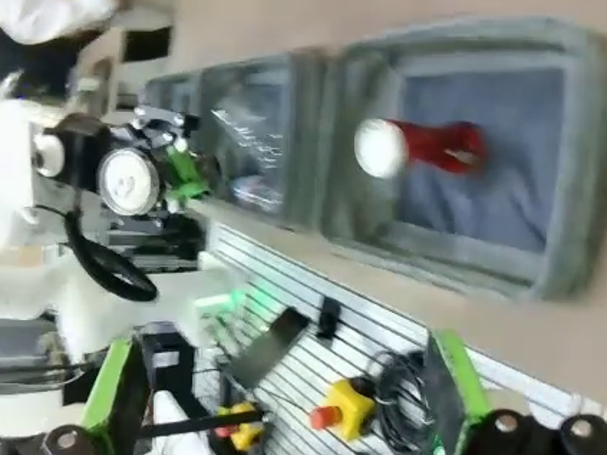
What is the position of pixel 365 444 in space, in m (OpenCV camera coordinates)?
(0.104, 0.356, 0.802)

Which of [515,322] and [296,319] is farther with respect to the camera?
[296,319]

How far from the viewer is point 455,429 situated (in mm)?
110

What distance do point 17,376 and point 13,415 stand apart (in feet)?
4.850

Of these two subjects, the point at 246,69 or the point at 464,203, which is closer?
the point at 464,203

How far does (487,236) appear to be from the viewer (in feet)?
1.527

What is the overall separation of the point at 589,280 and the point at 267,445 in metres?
0.862

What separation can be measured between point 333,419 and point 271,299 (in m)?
0.355

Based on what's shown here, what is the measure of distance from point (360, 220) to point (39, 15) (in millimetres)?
1039

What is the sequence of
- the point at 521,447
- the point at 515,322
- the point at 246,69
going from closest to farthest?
the point at 521,447 → the point at 515,322 → the point at 246,69

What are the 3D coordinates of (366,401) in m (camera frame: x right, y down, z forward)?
(0.100, 0.271, 0.778)

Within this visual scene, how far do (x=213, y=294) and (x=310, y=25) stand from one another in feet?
2.205

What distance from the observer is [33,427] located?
3.376m

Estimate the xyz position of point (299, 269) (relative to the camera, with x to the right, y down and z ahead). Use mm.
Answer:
(-8, 80, 989)

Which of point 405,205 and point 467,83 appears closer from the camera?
point 467,83

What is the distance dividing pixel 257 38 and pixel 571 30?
61.9cm

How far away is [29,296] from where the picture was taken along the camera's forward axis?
0.915 meters

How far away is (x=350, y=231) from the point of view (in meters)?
0.569

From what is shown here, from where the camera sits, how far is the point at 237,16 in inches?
36.09

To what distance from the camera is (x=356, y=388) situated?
80.4 cm

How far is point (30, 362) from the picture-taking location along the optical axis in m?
5.007

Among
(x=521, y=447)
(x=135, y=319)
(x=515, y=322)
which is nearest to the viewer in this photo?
(x=521, y=447)

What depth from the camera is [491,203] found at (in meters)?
0.463
